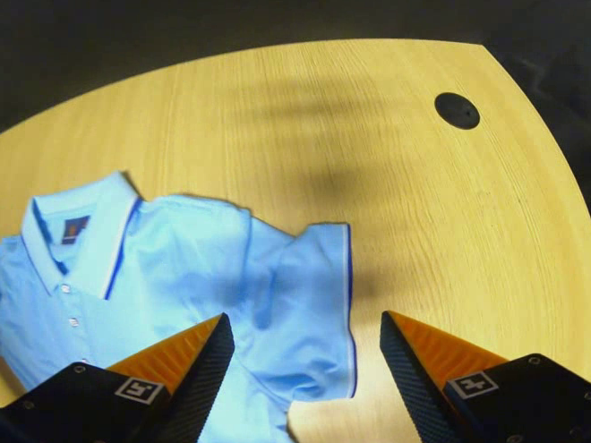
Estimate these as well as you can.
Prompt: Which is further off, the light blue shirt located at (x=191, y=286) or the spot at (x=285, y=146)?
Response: the spot at (x=285, y=146)

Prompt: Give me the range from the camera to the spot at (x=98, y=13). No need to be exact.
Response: 16 cm

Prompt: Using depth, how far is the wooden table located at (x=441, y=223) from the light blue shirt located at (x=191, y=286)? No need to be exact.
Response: 20 cm

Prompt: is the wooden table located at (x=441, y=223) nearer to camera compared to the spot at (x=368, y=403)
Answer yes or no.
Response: no

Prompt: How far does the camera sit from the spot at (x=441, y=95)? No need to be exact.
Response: 25 cm

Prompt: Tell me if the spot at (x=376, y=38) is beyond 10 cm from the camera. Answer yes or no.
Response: yes

